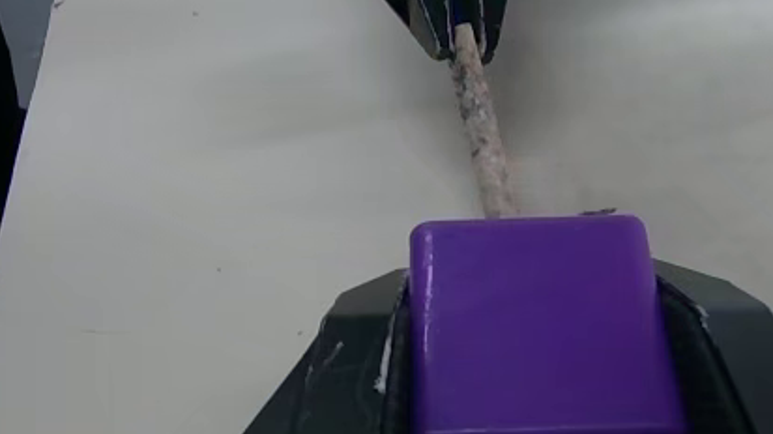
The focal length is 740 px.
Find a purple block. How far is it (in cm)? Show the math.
Location: (539, 350)
Endpoints: (414, 382), (672, 371)
Size in the image = √((672 - 414)² + (382 - 371)²) = 258 px
True size ≈ 2.7 cm
Distance from the camera = focal length · true size / size in the image = 740 · 2.7 / 258 = 7.7 cm
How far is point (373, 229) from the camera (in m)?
0.12
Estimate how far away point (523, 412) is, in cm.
7.2
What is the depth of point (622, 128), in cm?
13.1
